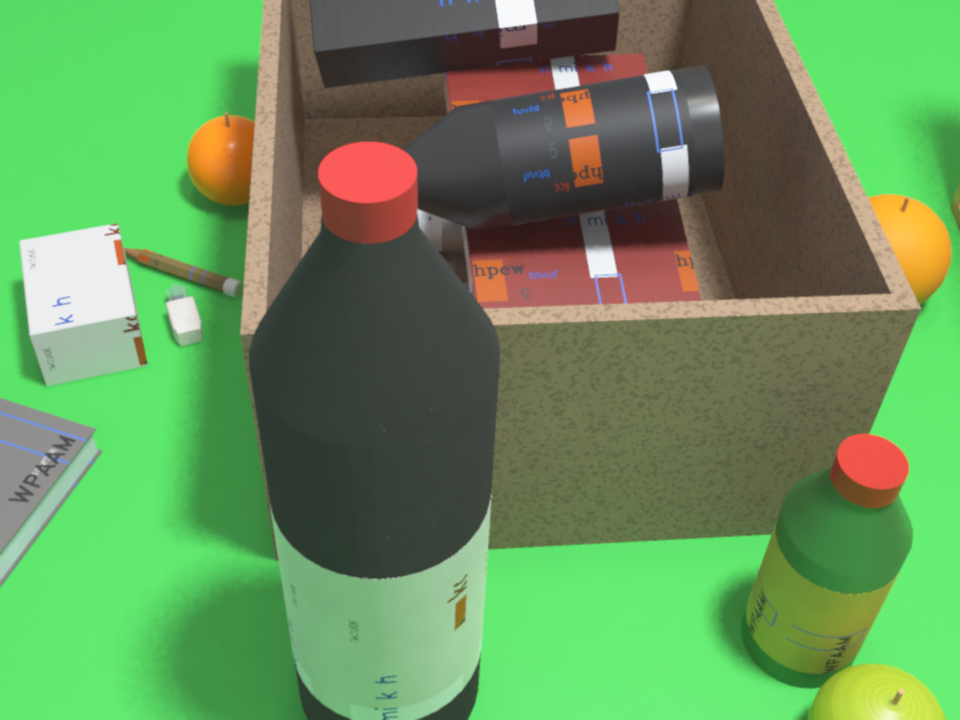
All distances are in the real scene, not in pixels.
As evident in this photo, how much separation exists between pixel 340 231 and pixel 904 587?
41.3 cm

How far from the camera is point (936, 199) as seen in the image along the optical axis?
0.869m

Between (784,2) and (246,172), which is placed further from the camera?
(784,2)

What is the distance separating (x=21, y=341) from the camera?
0.743m

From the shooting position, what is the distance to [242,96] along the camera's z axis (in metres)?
0.928

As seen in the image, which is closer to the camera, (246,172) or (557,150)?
(557,150)

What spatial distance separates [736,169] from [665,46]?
158 millimetres

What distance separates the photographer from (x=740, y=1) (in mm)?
751

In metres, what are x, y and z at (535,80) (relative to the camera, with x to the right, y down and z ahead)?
(0.034, -0.170, 0.738)

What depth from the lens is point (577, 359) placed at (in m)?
0.546

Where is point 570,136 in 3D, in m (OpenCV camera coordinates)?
(0.046, -0.115, 0.622)

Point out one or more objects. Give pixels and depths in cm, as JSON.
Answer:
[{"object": "pencil", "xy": [186, 271], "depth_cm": 77.8}, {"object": "bottle", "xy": [572, 150], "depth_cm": 62.2}]

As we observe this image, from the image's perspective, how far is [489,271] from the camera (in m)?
0.667

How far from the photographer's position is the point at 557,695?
0.592 metres

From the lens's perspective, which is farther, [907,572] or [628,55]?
[628,55]

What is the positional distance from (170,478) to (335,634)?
8.81 inches

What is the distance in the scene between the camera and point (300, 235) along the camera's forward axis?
796mm

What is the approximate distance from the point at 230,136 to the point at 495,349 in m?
0.438
